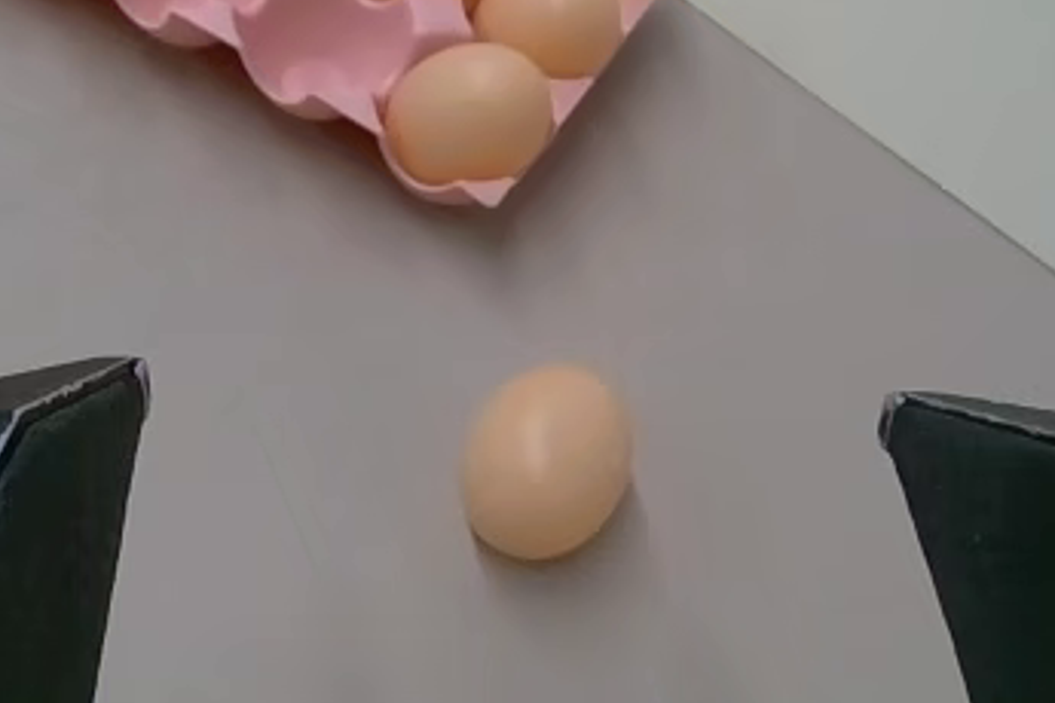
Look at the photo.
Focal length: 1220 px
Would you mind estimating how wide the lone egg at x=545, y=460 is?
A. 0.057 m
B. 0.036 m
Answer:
B. 0.036 m
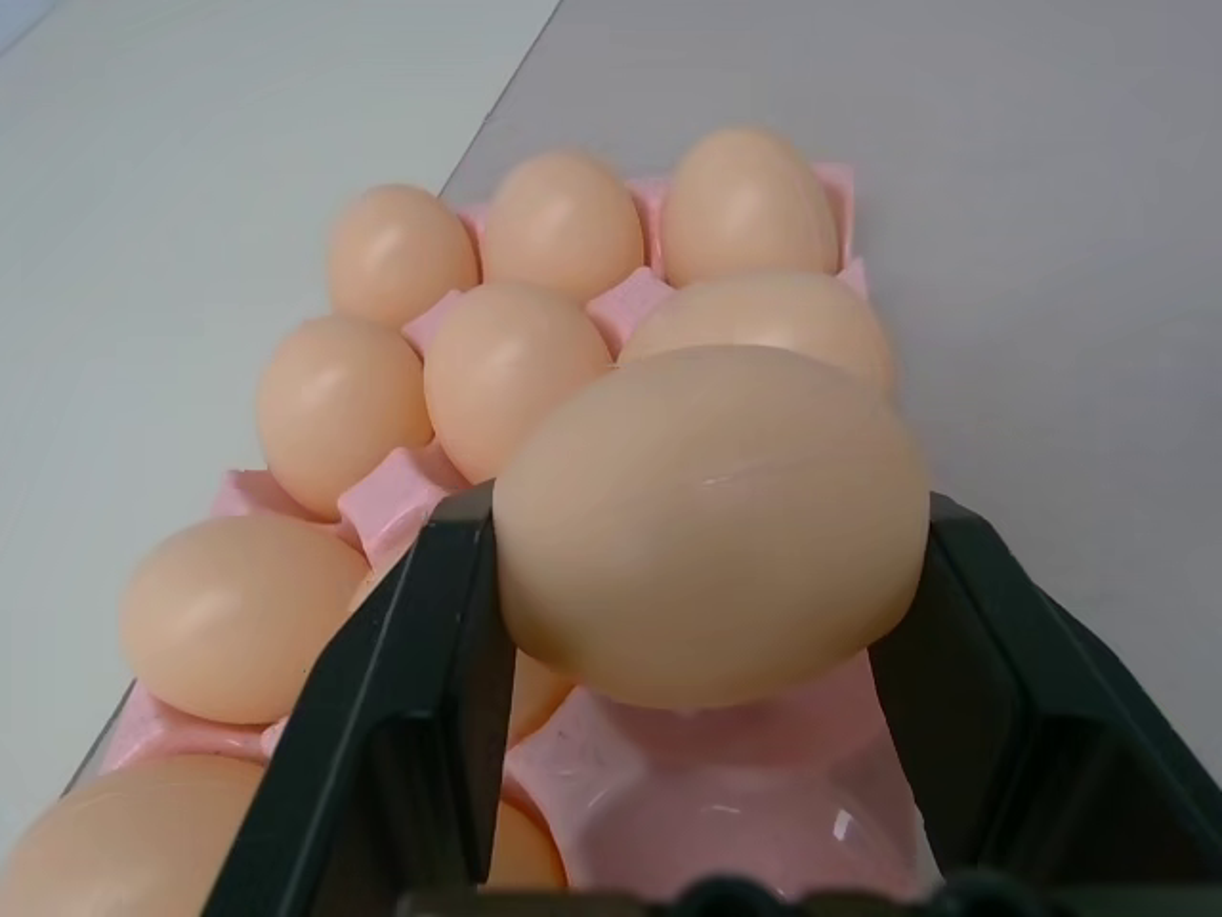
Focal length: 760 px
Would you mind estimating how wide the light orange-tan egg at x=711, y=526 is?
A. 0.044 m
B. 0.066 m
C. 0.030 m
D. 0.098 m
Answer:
A. 0.044 m
